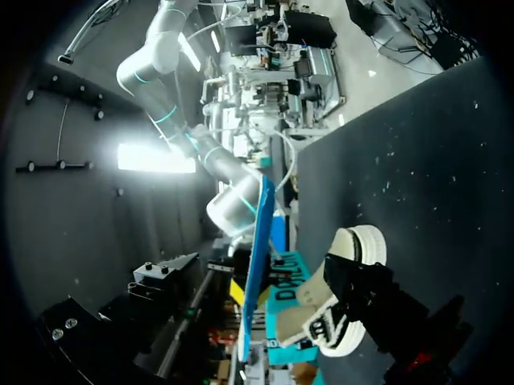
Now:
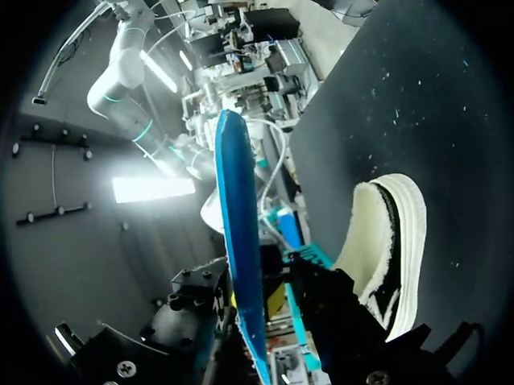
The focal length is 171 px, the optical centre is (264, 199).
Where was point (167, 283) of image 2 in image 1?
[149, 255]
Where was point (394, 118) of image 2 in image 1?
[384, 187]
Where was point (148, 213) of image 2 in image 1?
[145, 184]
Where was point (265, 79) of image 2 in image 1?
[289, 81]
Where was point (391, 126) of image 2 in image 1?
[380, 191]
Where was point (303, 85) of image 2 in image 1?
[324, 96]
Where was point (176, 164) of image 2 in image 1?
[189, 151]
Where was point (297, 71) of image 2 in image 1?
[322, 81]
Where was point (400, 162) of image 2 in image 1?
[379, 219]
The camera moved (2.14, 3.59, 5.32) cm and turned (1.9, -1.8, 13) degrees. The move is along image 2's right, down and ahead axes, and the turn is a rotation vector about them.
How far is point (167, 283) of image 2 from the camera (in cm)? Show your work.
Same point in image 1: (149, 255)
Lens distortion: too large to triangulate
Depth by eye: about 274.2 cm
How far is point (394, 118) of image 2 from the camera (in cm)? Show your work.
Same point in image 1: (384, 187)
Lens distortion: too large to triangulate
Depth by eye: about 11.3 cm
